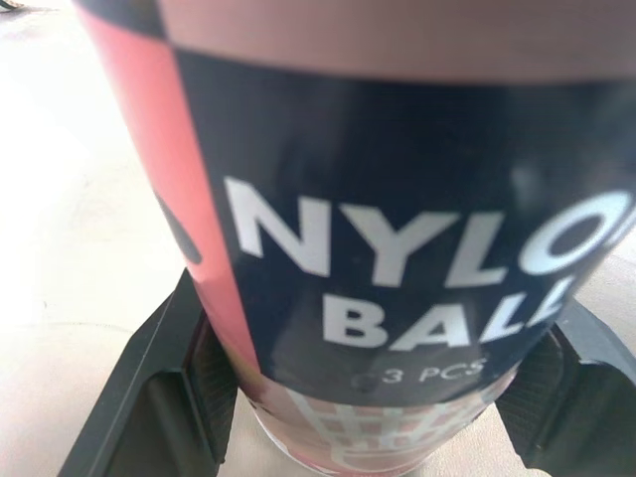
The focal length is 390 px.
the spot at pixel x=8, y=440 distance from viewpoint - 9.3 centimeters
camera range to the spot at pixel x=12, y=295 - 12.3 centimeters
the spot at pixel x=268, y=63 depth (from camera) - 3.6 centimeters
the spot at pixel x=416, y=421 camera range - 6.0 centimeters
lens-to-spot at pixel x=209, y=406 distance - 6.2 centimeters
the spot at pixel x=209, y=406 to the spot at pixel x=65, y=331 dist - 7.7 centimeters
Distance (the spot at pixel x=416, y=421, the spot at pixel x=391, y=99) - 4.9 centimeters
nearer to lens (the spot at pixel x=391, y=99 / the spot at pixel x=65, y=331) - The spot at pixel x=391, y=99
